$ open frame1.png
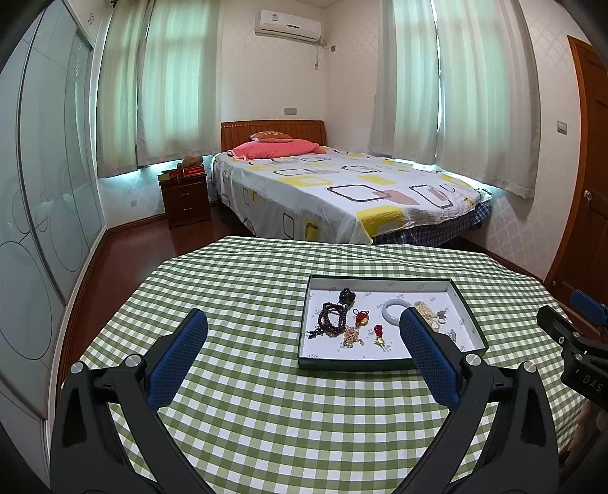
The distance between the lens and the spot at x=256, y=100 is 8 ft.
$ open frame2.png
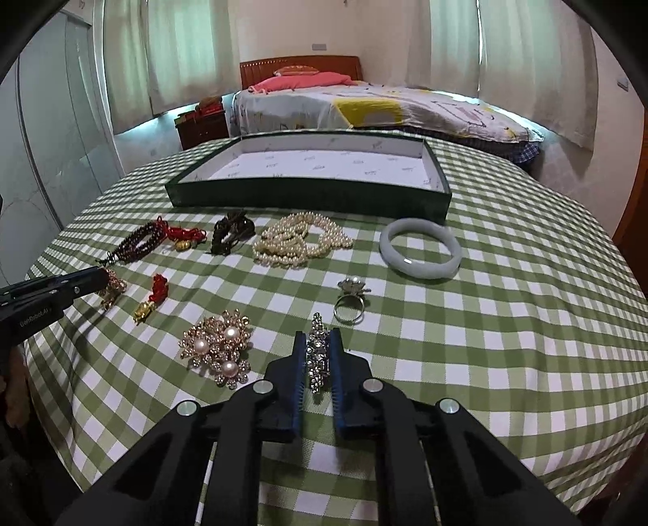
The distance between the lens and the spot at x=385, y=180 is 1 ft.
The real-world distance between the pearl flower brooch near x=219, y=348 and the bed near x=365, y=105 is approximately 2 ft.
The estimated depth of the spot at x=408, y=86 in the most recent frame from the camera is 5 ft.
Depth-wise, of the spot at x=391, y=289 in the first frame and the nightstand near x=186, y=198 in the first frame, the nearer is the spot at x=391, y=289 in the first frame.
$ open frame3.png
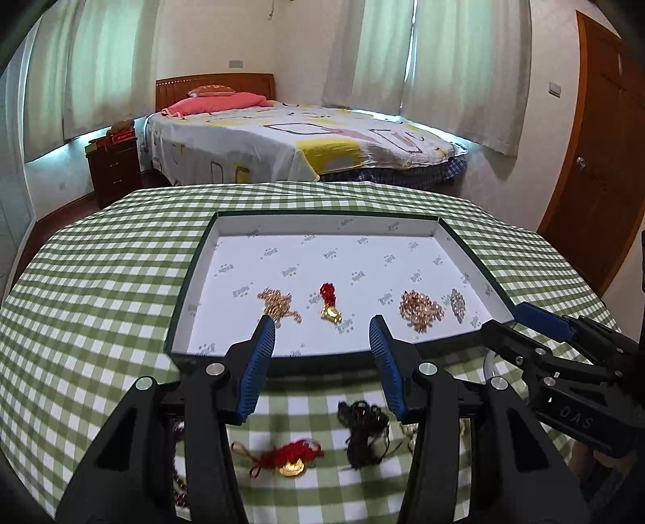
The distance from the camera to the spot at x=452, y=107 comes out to 4 ft.
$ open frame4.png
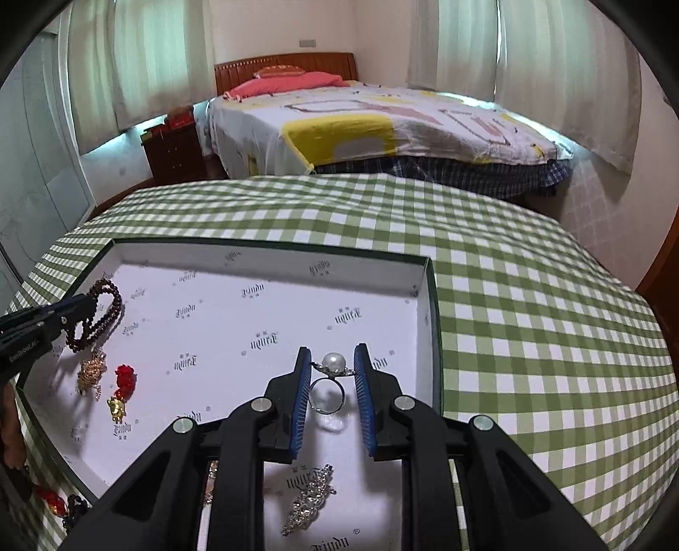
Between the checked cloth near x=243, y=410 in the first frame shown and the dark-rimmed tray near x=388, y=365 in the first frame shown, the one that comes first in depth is the checked cloth.
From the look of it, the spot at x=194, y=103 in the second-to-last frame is 5 ft from the camera.
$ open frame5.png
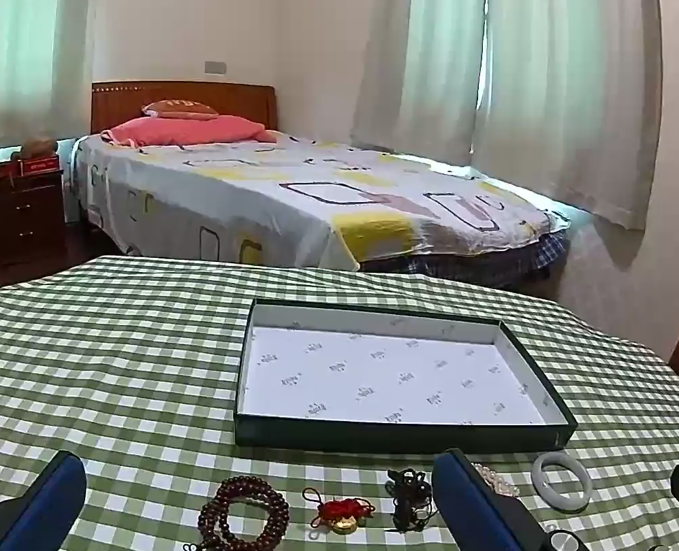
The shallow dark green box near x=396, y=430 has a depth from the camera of 1 ft.
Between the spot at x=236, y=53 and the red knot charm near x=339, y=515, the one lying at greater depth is the spot at x=236, y=53.
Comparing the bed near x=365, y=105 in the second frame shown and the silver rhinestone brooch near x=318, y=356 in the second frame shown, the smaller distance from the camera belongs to the silver rhinestone brooch.
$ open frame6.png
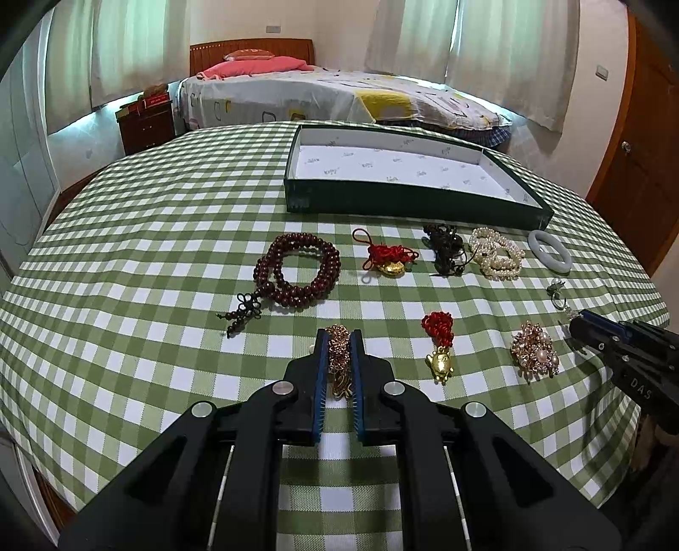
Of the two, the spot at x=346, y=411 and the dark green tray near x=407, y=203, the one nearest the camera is the spot at x=346, y=411.
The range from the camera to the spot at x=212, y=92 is 4 ft.
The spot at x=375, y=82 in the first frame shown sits 6 ft from the camera.
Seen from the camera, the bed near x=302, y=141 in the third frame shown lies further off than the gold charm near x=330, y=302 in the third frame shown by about 1 ft.
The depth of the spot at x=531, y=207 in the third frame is 4 ft.
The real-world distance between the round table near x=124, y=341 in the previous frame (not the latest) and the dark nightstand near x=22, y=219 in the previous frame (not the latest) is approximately 6 ft.
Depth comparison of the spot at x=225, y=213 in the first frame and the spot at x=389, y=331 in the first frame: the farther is the spot at x=225, y=213 in the first frame.
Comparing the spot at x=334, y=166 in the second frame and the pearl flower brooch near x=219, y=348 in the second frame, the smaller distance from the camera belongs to the pearl flower brooch near x=219, y=348 in the second frame.
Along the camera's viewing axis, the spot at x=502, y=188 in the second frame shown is 1 ft out.
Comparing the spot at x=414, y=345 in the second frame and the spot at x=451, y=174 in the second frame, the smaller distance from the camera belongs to the spot at x=414, y=345 in the second frame.
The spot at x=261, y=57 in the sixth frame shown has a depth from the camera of 5 ft.
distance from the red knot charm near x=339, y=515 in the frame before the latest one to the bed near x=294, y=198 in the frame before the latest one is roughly 2 ft
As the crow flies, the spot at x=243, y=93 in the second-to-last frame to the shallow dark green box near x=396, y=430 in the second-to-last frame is 10 ft.
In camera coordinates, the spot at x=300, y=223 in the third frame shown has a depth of 1 ft.
